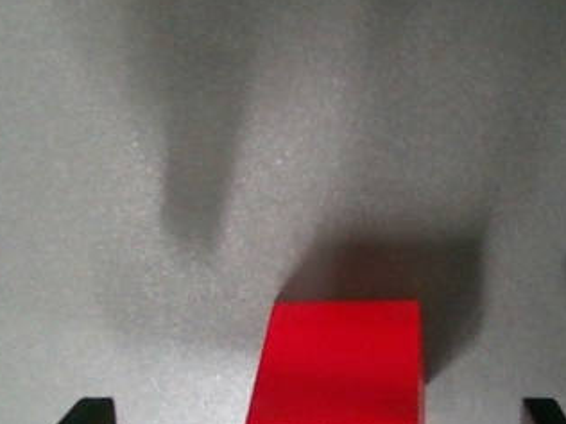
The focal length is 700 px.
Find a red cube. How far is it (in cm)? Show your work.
Pixel: (335, 419)
Endpoints: (249, 408), (421, 408)
Span in the image = 421 - 249 = 172 px
Real span ≈ 3.5 cm
Depth = focal length · real span / span in the image = 700 · 3.5 / 172 = 14.2 cm
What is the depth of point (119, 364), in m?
0.183
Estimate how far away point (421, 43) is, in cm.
11.9
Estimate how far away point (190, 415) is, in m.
0.195
